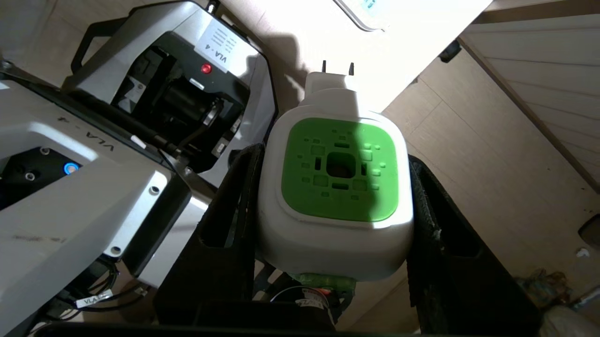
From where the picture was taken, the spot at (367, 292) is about 152 cm away.
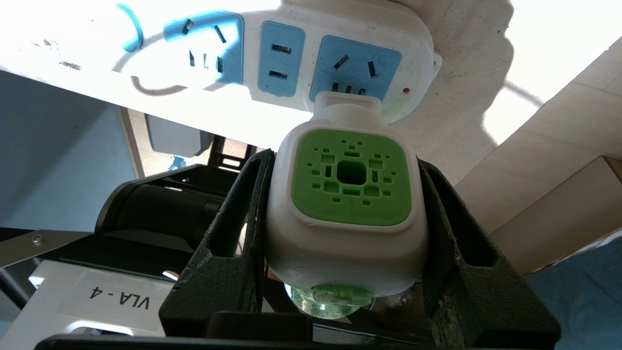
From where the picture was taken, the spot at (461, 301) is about 8 cm away.
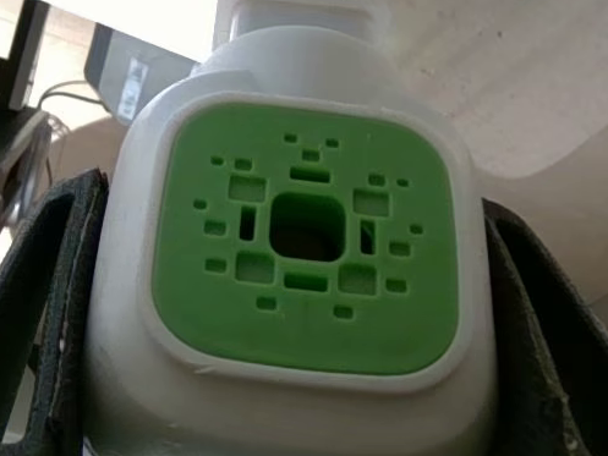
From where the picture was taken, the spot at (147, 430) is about 9 cm away.
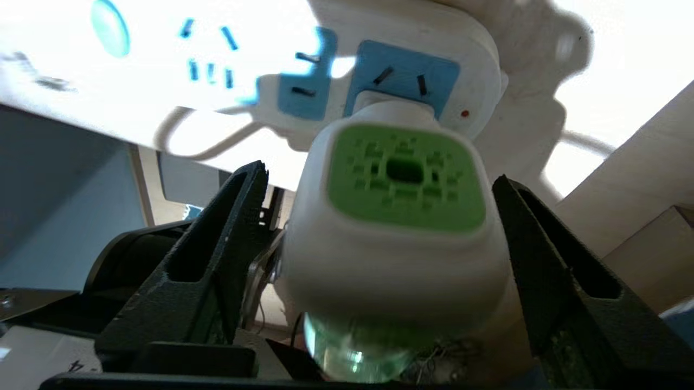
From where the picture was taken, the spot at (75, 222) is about 96 cm away.
